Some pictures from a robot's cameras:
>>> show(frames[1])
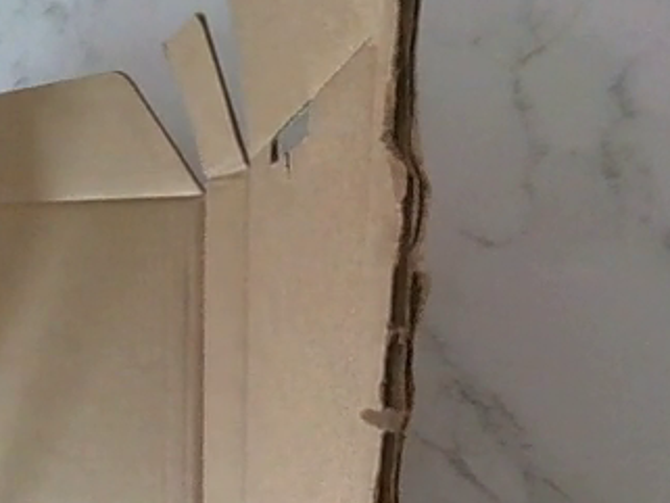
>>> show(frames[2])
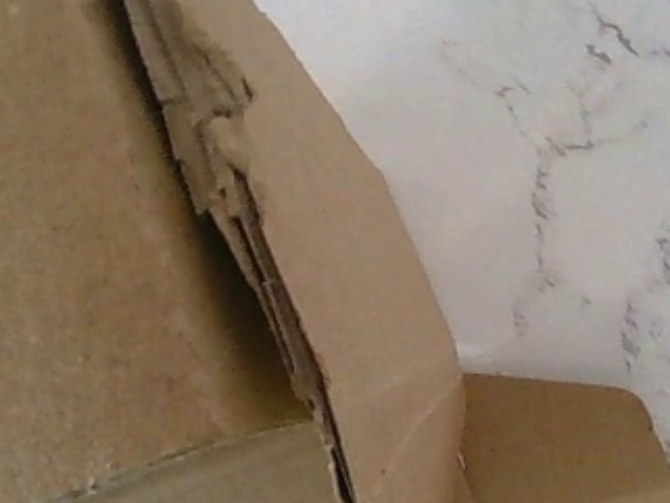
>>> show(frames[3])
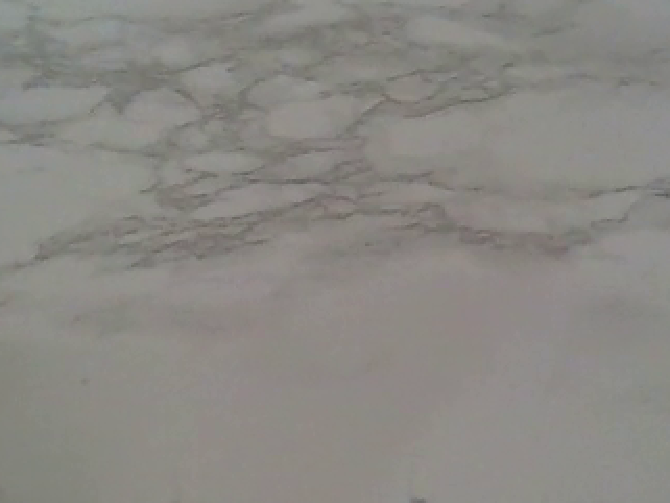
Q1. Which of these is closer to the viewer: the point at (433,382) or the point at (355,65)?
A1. the point at (433,382)

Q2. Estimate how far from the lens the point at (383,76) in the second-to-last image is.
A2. approx. 0.220 m

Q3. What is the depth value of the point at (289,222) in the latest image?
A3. approx. 0.244 m

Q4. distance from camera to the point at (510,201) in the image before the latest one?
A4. approx. 0.210 m

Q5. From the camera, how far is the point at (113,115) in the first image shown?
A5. approx. 0.318 m

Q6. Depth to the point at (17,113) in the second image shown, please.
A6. approx. 0.058 m

